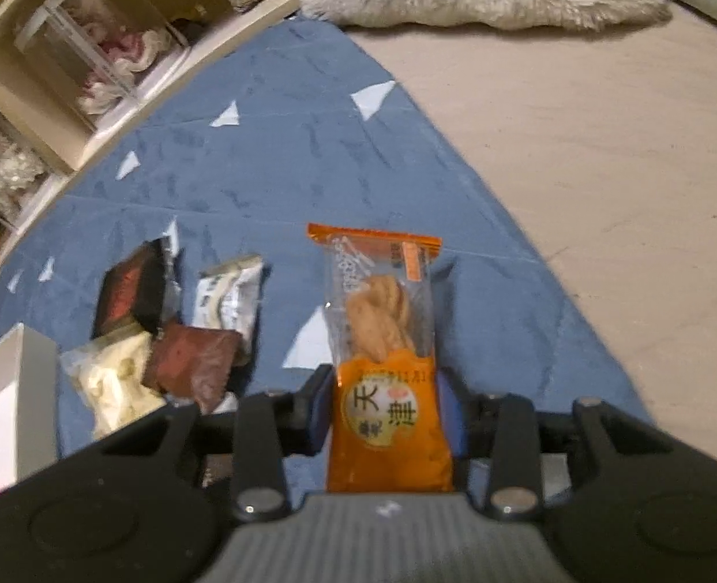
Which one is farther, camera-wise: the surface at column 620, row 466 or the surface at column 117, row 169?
The surface at column 117, row 169.

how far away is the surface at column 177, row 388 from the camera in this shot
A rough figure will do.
24 centimetres.

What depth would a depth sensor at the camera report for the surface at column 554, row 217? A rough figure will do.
21 centimetres.

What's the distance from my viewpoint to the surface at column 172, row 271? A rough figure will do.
30 centimetres.

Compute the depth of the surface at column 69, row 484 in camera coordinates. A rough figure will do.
5 centimetres.

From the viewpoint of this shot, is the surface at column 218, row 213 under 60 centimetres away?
Yes.

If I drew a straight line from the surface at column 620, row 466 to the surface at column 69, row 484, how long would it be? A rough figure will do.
9 centimetres.

